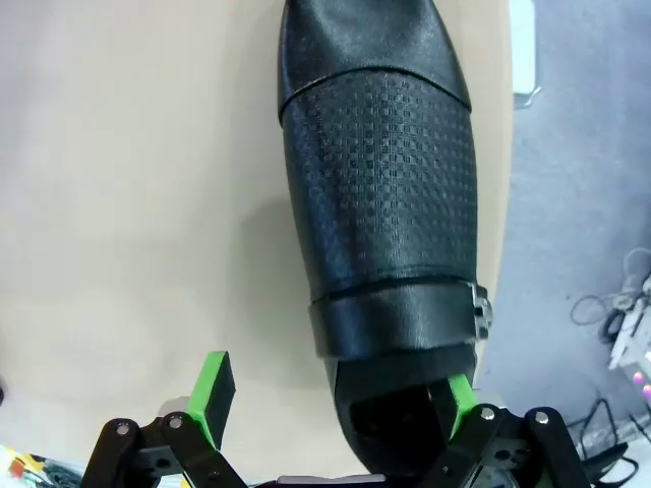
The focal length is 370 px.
Q1. Tell me how far into the scene the shoe at (375, 203) sits, measured from the camera. Report lengths in centimetres.
A1. approx. 12.4 cm

Q2. Guess how far point (163, 359) is from the lens. Report lengths in centimetres.
A2. approx. 24.2 cm

Q3. Tell me if point (283, 405) is nearer to the camera than 60 cm. Yes or no?
A3. yes

